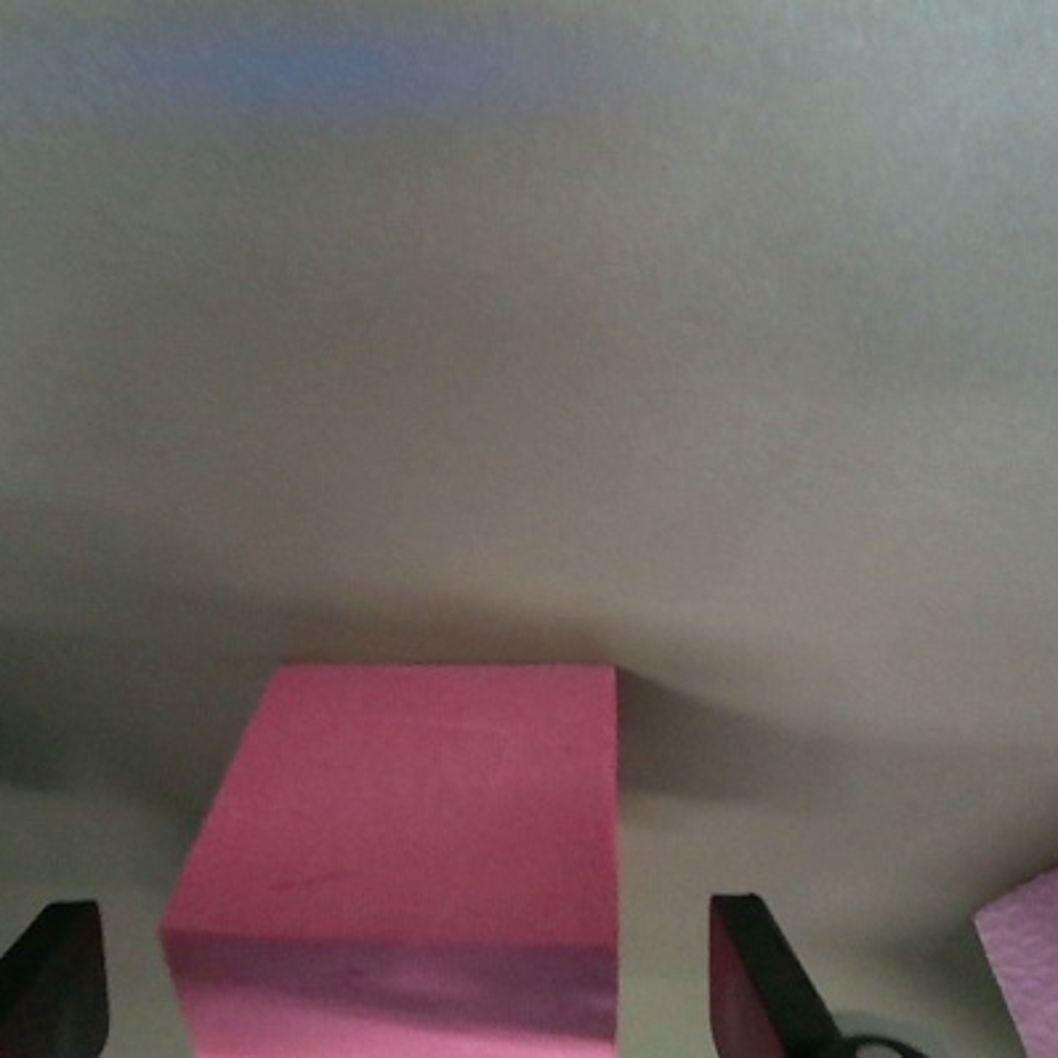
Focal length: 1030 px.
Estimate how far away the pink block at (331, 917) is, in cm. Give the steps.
Real span ≈ 5.6 cm
Edges: (166, 917), (615, 917)
Apparent span = 615 - 166 = 449 px
Distance from the camera = focal length · real span / apparent span = 1030 · 5.6 / 449 = 12.8 cm
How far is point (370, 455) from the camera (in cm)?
15.8
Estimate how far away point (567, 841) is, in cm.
13.6
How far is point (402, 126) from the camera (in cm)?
13.4
